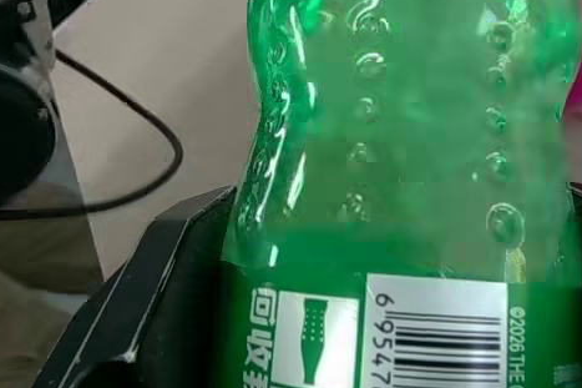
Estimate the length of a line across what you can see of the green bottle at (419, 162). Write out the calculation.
Actual span ≈ 4.7 cm
Edges: (249, 162), (563, 162)
Apparent span = 563 − 249 = 314 px
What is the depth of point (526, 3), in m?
0.072
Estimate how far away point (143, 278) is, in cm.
6.1
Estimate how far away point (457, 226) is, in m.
0.062
